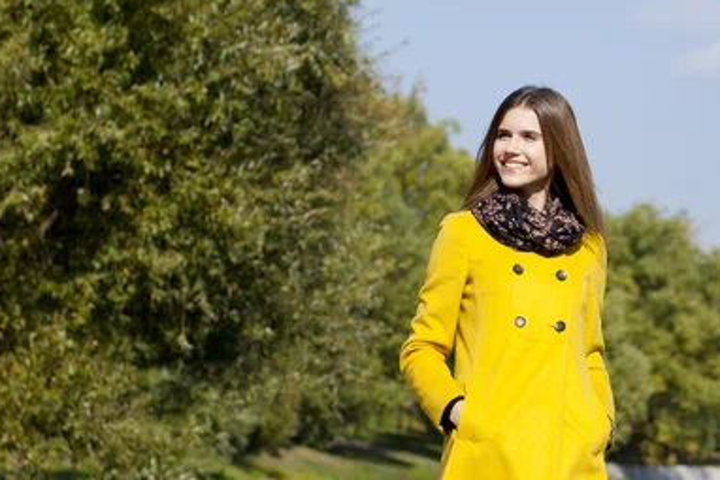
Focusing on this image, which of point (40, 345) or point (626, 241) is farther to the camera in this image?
point (626, 241)

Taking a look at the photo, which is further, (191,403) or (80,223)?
(191,403)

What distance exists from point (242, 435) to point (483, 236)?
31460 millimetres

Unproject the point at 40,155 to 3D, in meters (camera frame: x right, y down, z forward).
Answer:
(-2.97, -0.79, 16.47)

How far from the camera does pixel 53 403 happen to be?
1658 cm

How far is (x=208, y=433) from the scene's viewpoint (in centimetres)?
2086

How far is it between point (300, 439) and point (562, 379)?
43.2 meters

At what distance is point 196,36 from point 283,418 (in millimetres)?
23582

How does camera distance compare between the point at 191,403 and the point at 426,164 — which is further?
the point at 426,164

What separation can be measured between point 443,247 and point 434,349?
0.31 m

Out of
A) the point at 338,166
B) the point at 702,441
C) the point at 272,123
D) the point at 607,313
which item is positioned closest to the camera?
the point at 272,123

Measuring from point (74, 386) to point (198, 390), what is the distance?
448 centimetres

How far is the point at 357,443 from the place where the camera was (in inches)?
2247

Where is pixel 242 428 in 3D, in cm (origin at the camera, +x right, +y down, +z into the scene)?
(-240, 384, 3602)

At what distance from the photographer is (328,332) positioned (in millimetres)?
22263

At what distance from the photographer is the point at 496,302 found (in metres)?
5.35

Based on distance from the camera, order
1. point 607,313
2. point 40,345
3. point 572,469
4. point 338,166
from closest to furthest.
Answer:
point 572,469 < point 40,345 < point 338,166 < point 607,313

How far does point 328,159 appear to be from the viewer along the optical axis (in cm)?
2333

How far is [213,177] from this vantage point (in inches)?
691

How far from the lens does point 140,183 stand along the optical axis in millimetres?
17399

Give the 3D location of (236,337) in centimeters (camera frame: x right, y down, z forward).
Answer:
(-146, 116, 2088)

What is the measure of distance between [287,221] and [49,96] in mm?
3532

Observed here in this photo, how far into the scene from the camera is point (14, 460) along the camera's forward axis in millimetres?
17035
